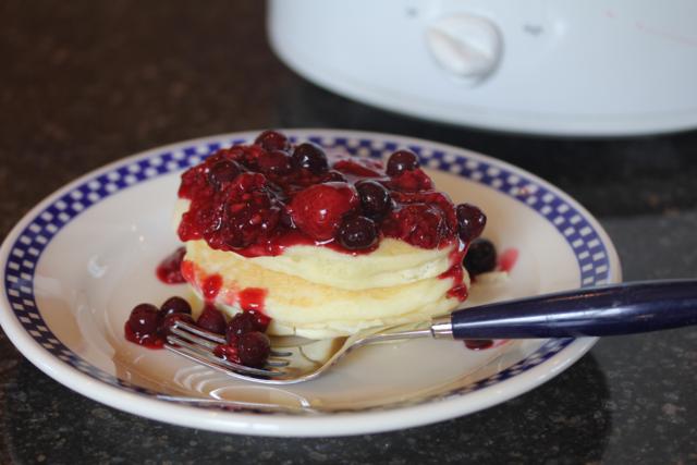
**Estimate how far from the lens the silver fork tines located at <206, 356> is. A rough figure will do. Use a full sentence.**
The range from the camera to the silver fork tines located at <206, 356> is 46 cm.

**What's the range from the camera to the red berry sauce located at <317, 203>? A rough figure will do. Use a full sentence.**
In this image, the depth of the red berry sauce located at <317, 203> is roughly 46 cm.

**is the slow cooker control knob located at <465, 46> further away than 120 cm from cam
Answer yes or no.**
no

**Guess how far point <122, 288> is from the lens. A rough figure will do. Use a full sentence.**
The distance from the camera to point <122, 288> is 52 cm.

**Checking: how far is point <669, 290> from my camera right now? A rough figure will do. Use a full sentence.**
Judging by eye, point <669, 290> is 42 cm from the camera.

